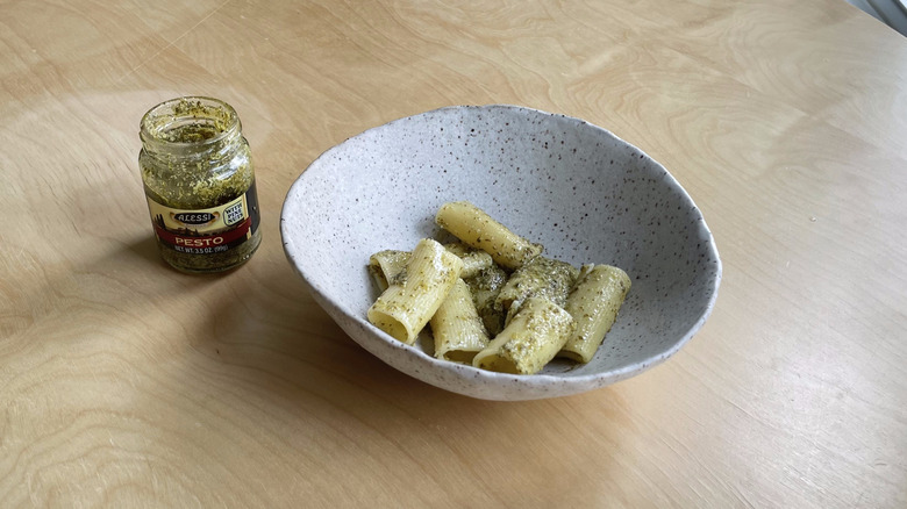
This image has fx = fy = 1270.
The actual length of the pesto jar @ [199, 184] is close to 8 cm.
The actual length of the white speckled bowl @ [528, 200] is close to 22 cm.
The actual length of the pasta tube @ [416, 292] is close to 4 cm.
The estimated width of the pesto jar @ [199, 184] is 5 cm.
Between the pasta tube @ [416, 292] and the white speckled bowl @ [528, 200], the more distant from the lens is the white speckled bowl.
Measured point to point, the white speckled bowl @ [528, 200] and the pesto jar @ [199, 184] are 17 cm apart.
